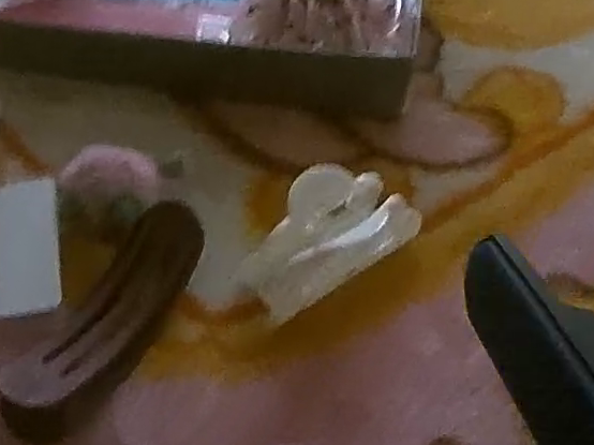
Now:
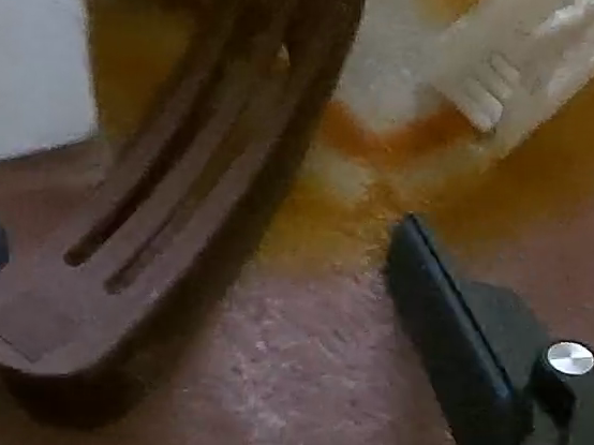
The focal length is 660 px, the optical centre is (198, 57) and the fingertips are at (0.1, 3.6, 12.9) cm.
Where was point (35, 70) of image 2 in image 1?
[30, 270]
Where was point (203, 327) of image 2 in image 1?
[107, 399]
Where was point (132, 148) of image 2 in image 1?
[78, 311]
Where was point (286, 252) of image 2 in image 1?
[153, 364]
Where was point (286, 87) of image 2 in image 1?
[158, 286]
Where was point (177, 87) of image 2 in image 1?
[104, 284]
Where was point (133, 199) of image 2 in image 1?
[77, 335]
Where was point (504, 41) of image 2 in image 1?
[277, 265]
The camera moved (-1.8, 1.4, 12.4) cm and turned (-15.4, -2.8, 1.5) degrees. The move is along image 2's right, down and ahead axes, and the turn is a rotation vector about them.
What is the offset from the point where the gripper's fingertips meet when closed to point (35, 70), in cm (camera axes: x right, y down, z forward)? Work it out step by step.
In image 1: (30, 270)
Lens distortion: too large to triangulate
Depth by eye ≈ 13.3 cm
Right of the camera = (x − centre x) × depth ÷ focal length = (35 − 198) × 13.3 ÷ 660 = -3.3 cm
Down from the camera = (y − centre y) × depth ÷ focal length = (70 − 57) × 13.3 ÷ 660 = 0.3 cm
Offset = (right, down, depth) − fingertips = (-3.3, 0.3, 13.3) − (0.1, 3.6, 12.9) = (-3.4, -3.3, 0.4) cm
Between the fingers? no
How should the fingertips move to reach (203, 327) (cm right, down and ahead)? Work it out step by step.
In image 1: (107, 399)
Lens distortion: too large to triangulate
Depth by eye ≈ 10.9 cm
Right of the camera ≈ 0.1 cm
Down from the camera ≈ 4.7 cm
Offset = (right, down, depth) − fingertips = (0.1, 4.7, 10.9) − (0.1, 3.6, 12.9) = (0.0, 1.1, -2.0) cm
Between the fingers? yes
